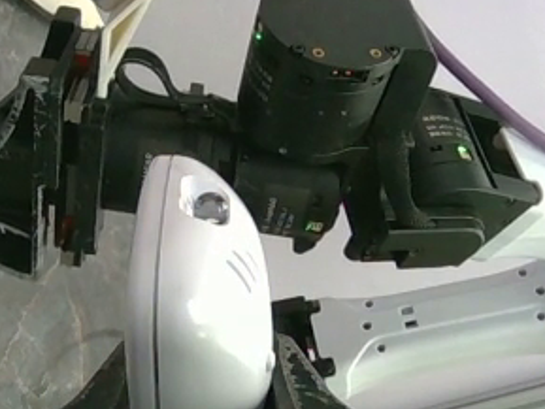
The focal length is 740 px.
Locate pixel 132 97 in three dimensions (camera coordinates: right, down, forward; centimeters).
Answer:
(-6.2, -4.7, 32.8)

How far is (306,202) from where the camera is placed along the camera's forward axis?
0.325 meters

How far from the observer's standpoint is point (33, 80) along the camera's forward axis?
281 millimetres

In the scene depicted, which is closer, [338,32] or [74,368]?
[338,32]

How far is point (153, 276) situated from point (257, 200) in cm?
22.2

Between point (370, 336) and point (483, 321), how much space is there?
75mm

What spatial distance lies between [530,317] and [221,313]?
0.437 m

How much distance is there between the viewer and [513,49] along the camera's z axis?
772 millimetres

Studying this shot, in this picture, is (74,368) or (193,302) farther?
(74,368)

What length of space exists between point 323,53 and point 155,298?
0.182 metres

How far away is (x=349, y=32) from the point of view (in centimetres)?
27.4

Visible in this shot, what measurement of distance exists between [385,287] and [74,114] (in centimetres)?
60.6

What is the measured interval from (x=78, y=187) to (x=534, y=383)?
707mm

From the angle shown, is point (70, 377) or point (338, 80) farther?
point (70, 377)

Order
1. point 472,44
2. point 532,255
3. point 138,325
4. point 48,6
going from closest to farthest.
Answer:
point 138,325 < point 532,255 < point 48,6 < point 472,44

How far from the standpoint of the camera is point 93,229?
0.323 metres

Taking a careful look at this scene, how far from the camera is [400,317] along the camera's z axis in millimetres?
506

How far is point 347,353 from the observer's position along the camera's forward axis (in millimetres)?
493

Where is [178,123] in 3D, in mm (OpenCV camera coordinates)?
(-41, -35, 323)

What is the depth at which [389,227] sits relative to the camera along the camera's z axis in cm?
32.7

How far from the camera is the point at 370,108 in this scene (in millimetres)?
292

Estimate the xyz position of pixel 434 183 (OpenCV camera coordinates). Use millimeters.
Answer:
(71, -9, 334)

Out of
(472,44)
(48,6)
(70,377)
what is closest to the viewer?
(70,377)
